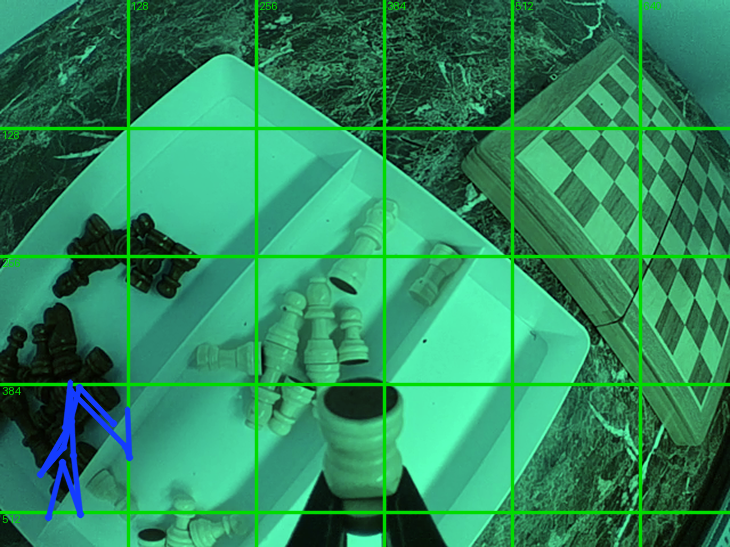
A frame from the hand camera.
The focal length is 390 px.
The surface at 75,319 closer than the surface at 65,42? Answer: Yes
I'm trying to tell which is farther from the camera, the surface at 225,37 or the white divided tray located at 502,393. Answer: The surface at 225,37
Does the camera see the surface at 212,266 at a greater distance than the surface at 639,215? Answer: No
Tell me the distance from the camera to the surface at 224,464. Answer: 17.1 centimeters
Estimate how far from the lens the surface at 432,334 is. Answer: 20.6 centimeters
